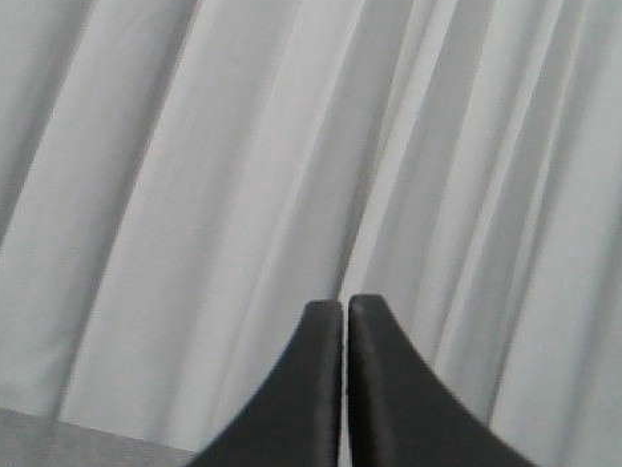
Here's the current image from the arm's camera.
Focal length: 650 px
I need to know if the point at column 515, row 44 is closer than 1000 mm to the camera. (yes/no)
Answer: yes
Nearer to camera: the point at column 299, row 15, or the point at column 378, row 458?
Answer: The point at column 378, row 458, I think.
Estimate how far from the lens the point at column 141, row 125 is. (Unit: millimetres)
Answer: Looks like 782 mm.
